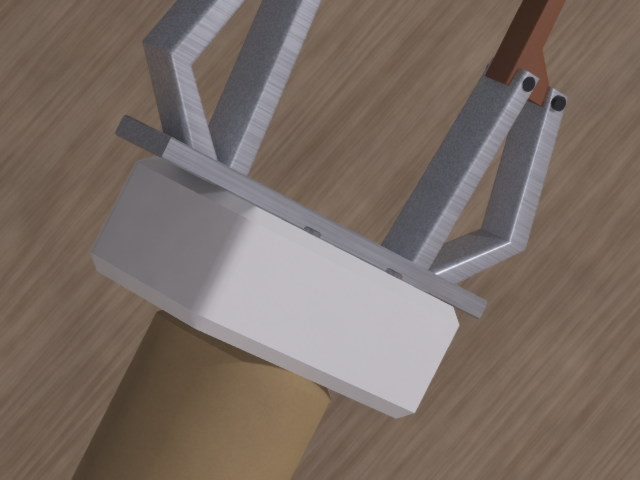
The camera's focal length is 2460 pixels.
The surface at x=182, y=43 to the surface at x=295, y=291, how far, in metres? Looks like 0.072 m.
hey which is further back, the surface at x=474, y=426 or the surface at x=418, y=372 I'd go with the surface at x=474, y=426.
From this vantage point, how far off is the surface at x=165, y=420, in metres? 0.648 m.
Camera distance of the surface at x=362, y=17, in metres? The camera is 1.612 m from the surface at x=362, y=17.
Give me the range from the camera to the surface at x=295, y=291. Give it in metres. That's 0.640 m.
